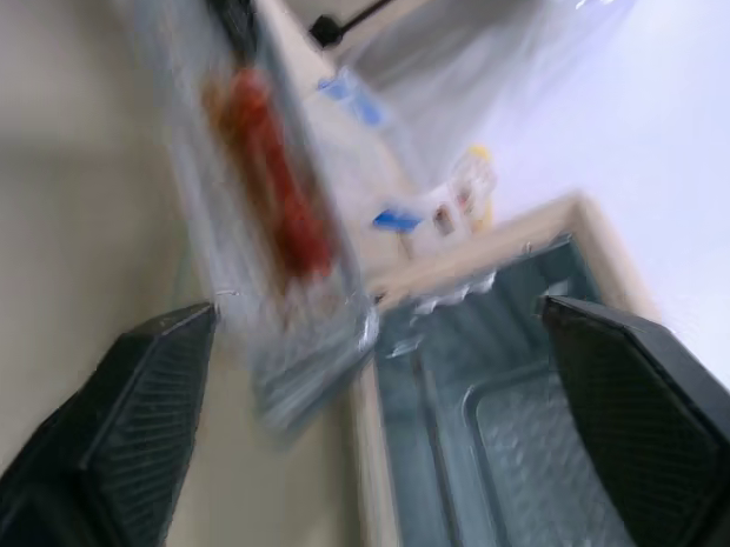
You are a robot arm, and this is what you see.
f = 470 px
In this image, the depth of the point at (472, 484) is roughly 37.4 centimetres.
From the camera's viewpoint, the farther of the point at (141, 535) and the point at (489, 459) is the point at (489, 459).
The 3D distance between the point at (101, 368) and the point at (472, 484) comes to 36.7 centimetres.
The 3D distance between the point at (626, 348) and the point at (171, 438) comes to 7.3 centimetres.
The point at (101, 368) is at a depth of 6.7 centimetres.
Straight-line distance, the point at (489, 459) to the point at (139, 400): 36.4 centimetres.
The camera is separated from the point at (139, 400) by 6.5 centimetres.
